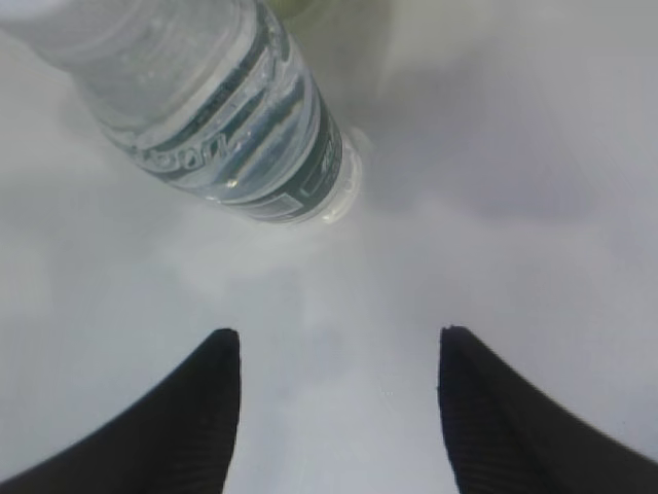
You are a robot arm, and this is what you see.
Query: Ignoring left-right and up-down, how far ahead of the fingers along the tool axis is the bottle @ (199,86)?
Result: 22 millimeters
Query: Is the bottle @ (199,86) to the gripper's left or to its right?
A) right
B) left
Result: B
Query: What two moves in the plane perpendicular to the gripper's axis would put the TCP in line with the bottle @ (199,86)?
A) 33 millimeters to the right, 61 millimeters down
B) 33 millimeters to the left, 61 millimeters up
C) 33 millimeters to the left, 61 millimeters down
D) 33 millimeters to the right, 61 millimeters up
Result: B
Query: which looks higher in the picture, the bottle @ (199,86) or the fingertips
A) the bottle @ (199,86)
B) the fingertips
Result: A
